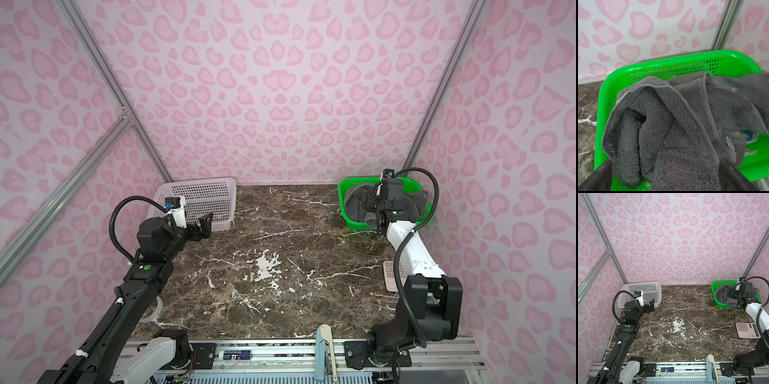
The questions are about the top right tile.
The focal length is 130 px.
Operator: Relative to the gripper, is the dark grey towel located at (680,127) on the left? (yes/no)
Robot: no
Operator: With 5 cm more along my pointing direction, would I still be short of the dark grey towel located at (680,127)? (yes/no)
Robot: yes
